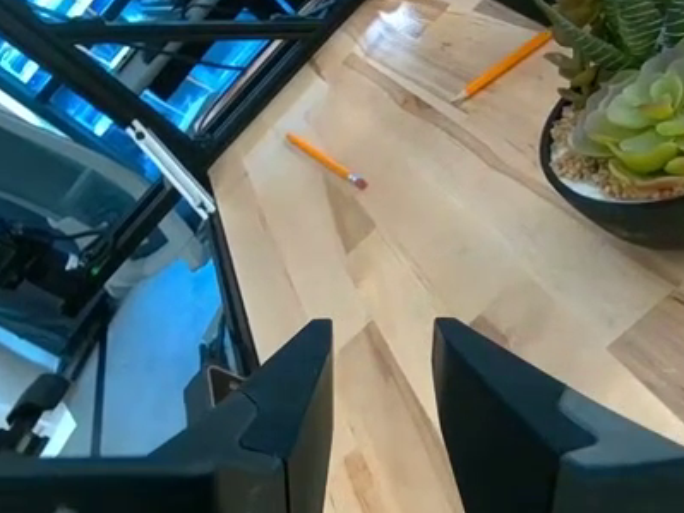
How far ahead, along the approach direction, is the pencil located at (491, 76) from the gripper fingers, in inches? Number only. 13.2
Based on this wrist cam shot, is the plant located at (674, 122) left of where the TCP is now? No.
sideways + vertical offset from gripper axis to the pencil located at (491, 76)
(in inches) right 4.1 / up 1.2
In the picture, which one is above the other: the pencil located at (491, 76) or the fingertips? The pencil located at (491, 76).
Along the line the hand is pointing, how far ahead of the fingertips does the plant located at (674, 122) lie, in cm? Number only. 10.0
